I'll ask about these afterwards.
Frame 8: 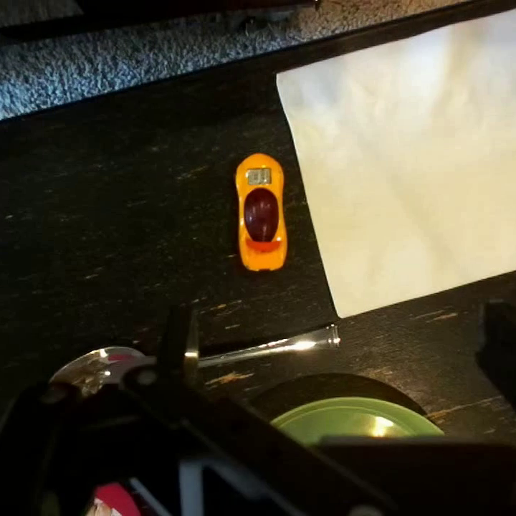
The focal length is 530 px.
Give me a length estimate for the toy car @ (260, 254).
About 7.4 centimeters.
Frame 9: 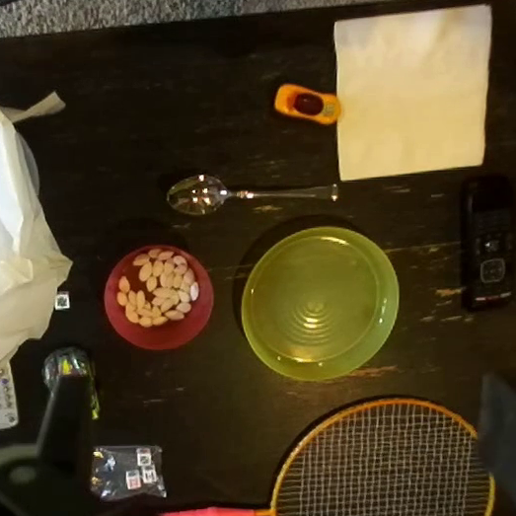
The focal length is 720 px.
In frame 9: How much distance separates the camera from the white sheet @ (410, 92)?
About 78.1 centimeters.
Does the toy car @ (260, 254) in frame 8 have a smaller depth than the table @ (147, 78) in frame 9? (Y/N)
Y.
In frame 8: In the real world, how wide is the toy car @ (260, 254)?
About 2.9 centimeters.
